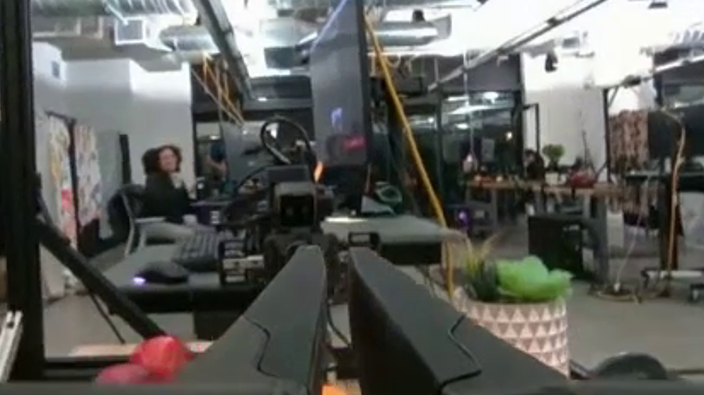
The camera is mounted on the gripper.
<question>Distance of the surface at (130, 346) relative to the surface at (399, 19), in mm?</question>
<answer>5435mm.</answer>
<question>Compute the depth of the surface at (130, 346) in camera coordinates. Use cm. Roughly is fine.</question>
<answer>87cm.</answer>
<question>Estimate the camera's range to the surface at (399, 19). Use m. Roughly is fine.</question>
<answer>5.80m.</answer>
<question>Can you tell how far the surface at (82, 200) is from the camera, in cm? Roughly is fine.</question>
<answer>541cm.</answer>
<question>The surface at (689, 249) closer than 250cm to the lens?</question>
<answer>No.</answer>
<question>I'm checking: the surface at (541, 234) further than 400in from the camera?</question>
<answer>No.</answer>
